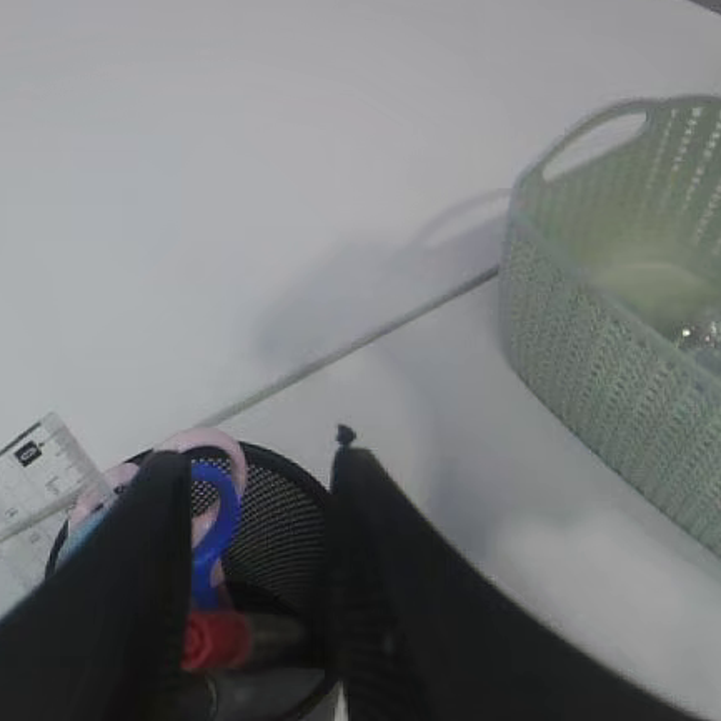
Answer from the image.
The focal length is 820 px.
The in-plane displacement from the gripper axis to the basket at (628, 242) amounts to 18.7 cm to the right and 5.1 cm down.
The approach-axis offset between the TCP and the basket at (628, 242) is 29.5 cm.
